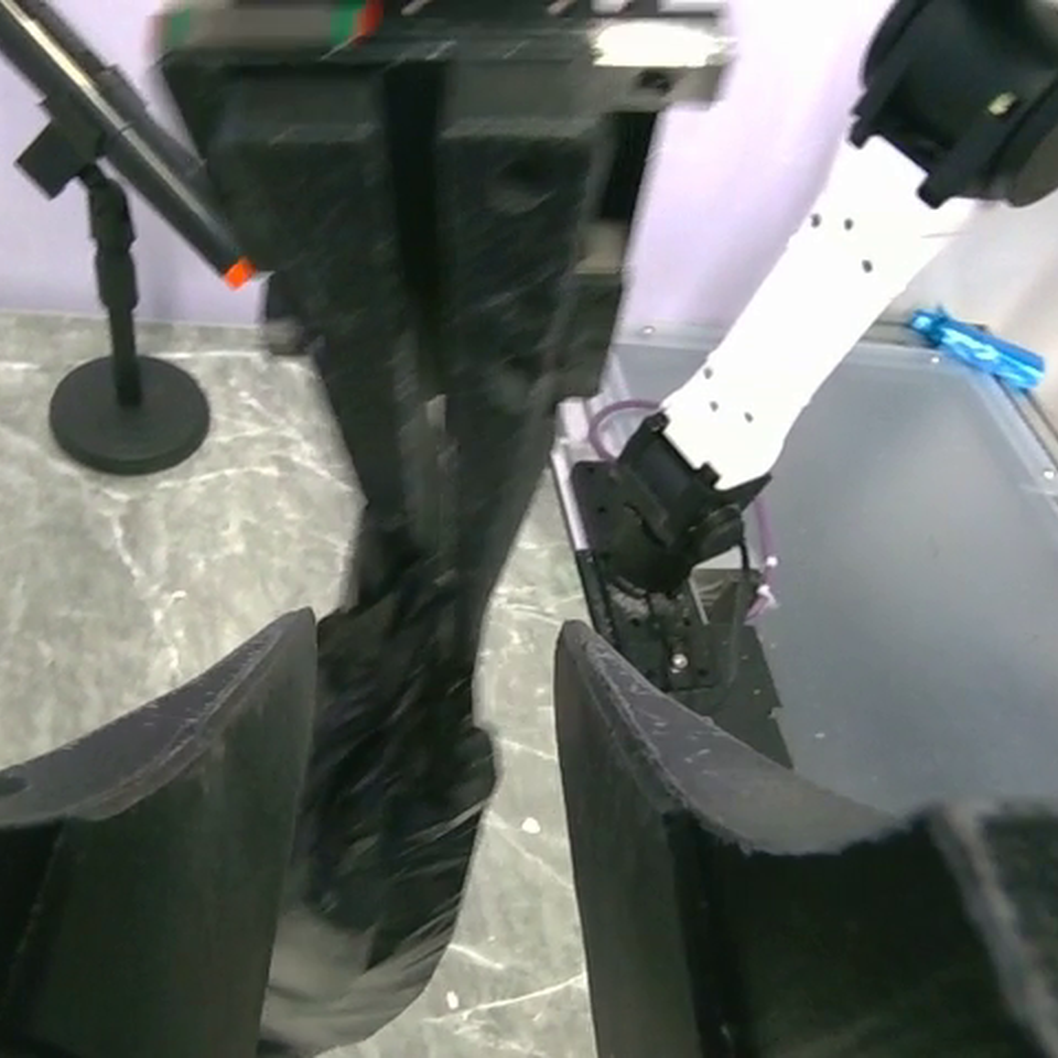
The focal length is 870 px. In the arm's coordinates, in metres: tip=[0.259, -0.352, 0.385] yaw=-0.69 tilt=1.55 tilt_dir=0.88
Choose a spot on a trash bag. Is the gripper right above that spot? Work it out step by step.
Trash bag: at (400, 781)
Where the gripper would land: (419, 687)
Gap right in the image ≈ -0.001 m
Gap up in the image ≈ -0.011 m
Image right, in the arm's axes = (cos(yaw), sin(yaw)) = (cos(-0.69), sin(-0.69)) = (0.771, -0.637)
Image up, in the arm's axes = (-sin(yaw), cos(yaw)) = (0.637, 0.771)
Move = gap right × image right + gap up × image up = -0.001 × (0.771, -0.637) + (-0.011) × (0.637, 0.771) = (-0.008, -0.008) m
New position = tip + move = (0.259, -0.352) + (-0.008, -0.008) = (0.251, -0.360) m
Distance to move = √((-0.008)² + (-0.008)²) = 0.011 m
Lined up (within 0.02 m)? 0.011 < 0.02, so yes
